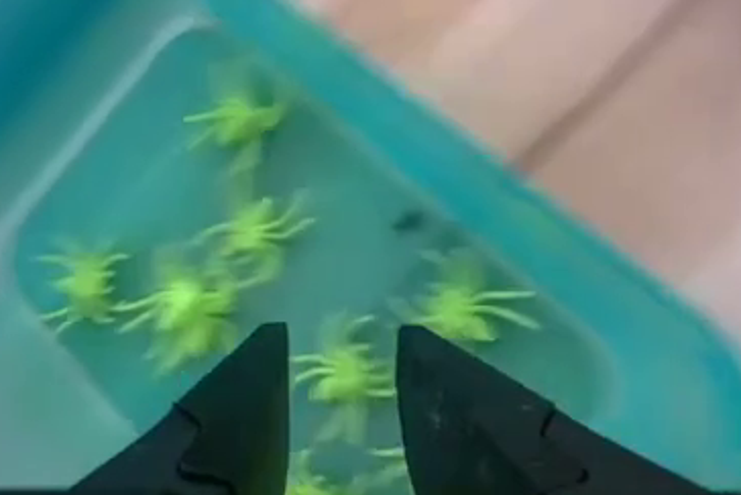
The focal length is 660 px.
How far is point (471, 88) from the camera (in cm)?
17.9
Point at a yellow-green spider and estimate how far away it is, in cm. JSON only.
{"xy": [82, 282], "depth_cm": 20.3}
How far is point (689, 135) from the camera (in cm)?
16.1
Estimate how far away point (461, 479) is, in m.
0.08
